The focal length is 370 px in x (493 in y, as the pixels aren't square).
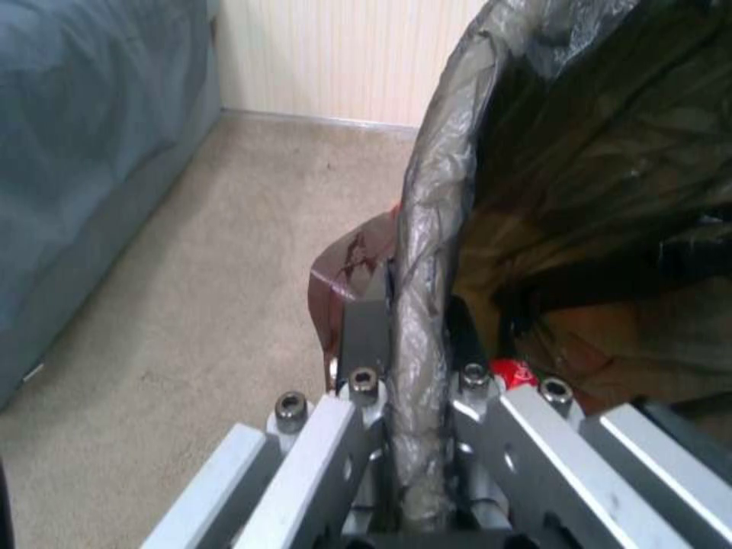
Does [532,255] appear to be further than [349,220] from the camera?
No

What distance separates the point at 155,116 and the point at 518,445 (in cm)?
66.2

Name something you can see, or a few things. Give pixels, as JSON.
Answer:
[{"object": "brown-lined round bin", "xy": [428, 229]}]

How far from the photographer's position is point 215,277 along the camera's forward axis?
612 mm

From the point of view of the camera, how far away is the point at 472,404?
96 mm

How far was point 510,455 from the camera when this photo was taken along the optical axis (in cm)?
8.7

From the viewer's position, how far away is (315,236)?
690mm

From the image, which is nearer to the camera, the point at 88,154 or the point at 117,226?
the point at 88,154

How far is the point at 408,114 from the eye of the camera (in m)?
0.97

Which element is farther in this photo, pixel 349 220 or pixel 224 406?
pixel 349 220

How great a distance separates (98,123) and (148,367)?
247 millimetres

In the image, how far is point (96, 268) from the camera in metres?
0.57

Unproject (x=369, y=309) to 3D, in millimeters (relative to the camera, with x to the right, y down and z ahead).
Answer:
(2, 8, 130)

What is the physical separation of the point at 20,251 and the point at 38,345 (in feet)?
0.57

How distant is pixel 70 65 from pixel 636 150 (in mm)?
559

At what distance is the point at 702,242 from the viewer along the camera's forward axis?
0.628 feet

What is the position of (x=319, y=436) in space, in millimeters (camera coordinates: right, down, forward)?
(-10, 27, 87)

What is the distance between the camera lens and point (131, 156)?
54.3 cm
